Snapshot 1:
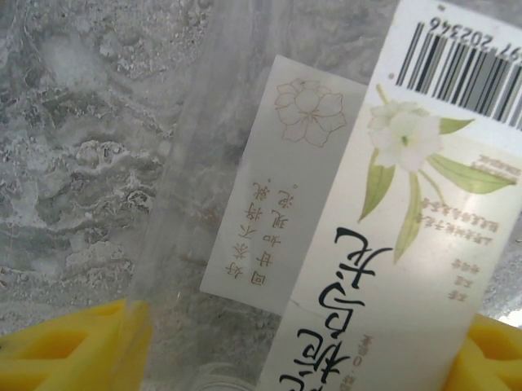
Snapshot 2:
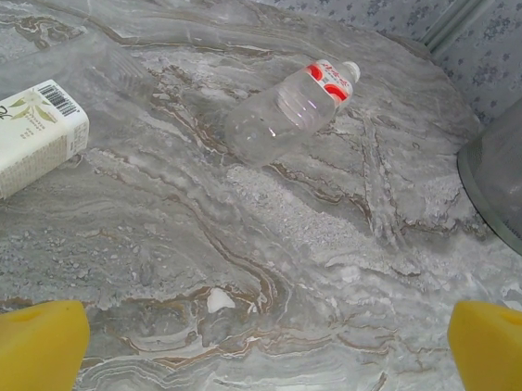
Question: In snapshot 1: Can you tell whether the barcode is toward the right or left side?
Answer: right

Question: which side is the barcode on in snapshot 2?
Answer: left

